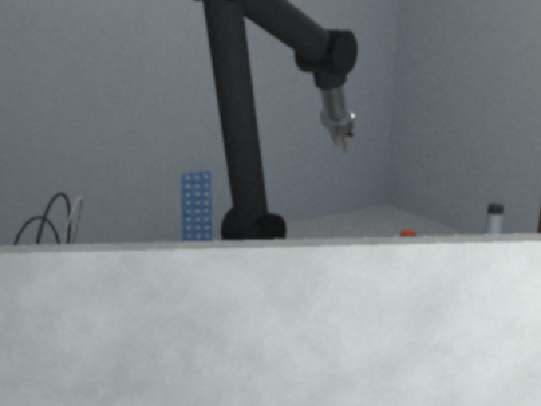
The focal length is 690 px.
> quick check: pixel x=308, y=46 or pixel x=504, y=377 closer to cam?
Pixel x=504, y=377
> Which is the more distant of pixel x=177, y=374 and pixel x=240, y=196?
Pixel x=240, y=196
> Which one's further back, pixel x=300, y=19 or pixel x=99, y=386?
Pixel x=300, y=19
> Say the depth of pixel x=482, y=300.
24.6 in
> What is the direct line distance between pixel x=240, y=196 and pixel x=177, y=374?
27.9 in
